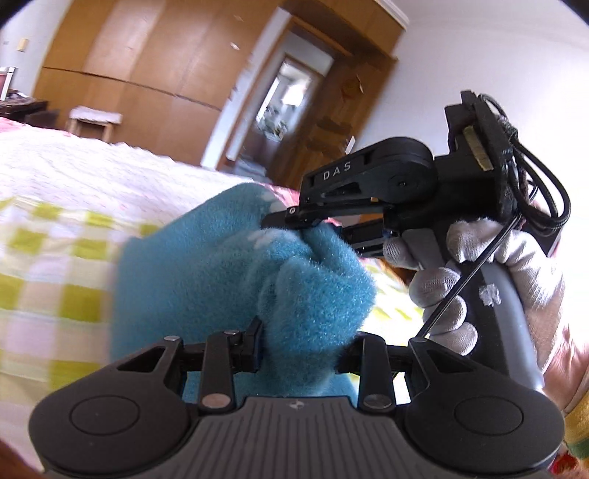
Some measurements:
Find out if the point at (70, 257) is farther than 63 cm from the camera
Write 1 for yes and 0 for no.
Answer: 0
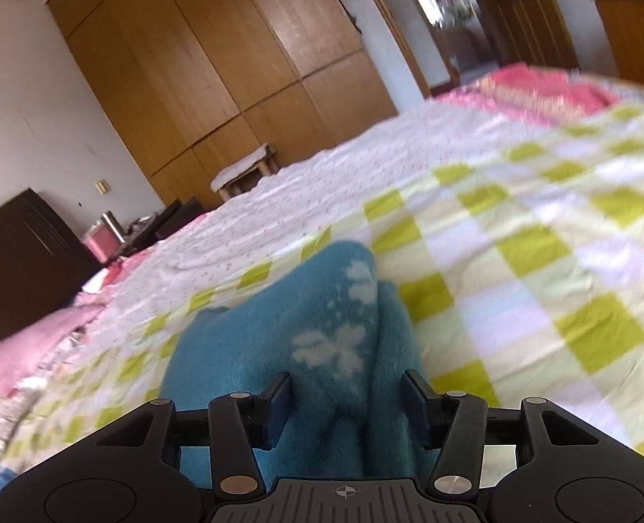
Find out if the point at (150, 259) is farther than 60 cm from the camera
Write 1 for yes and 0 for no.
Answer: 1
